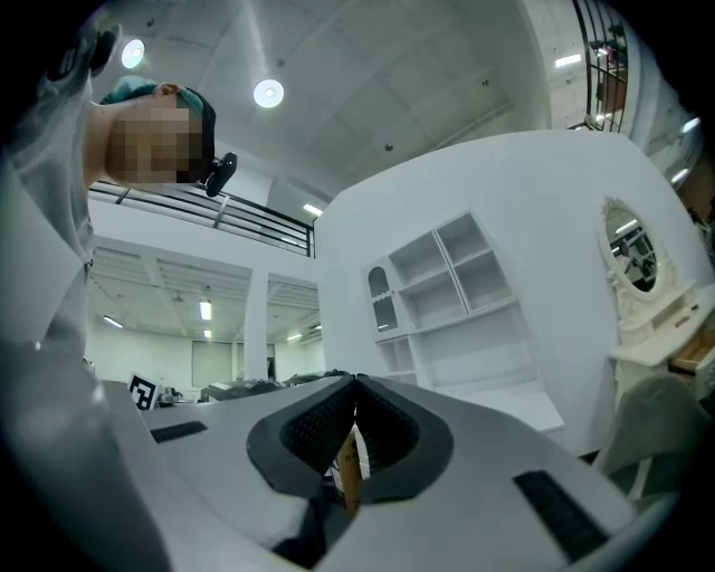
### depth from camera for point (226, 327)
Approximately 3.93 m

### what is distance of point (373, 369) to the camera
Approximately 1.53 m

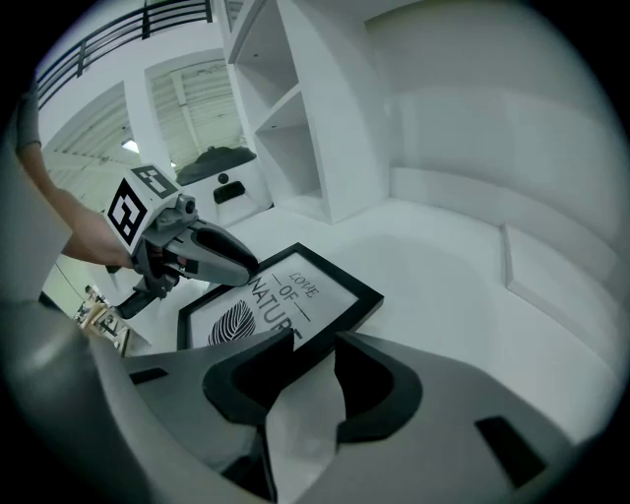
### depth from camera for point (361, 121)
Approximately 0.23 m

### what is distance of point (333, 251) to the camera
Approximately 0.22 m

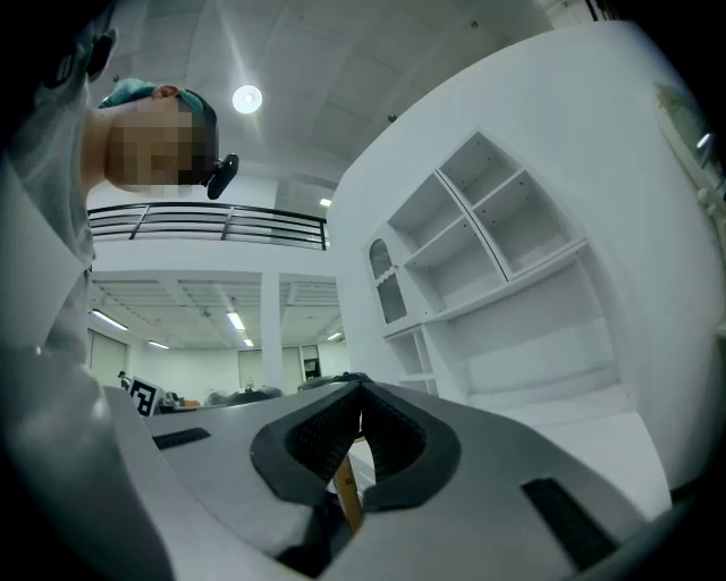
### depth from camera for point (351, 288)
Approximately 1.93 m

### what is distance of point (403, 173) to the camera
Approximately 1.22 m

